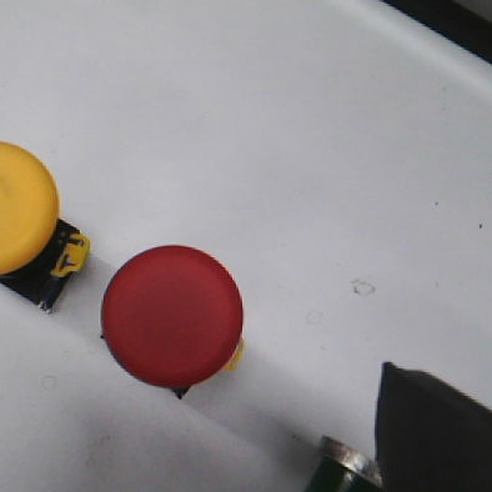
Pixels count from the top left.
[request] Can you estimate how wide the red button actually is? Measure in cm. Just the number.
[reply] 3.8
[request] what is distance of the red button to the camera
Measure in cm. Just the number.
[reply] 16.2
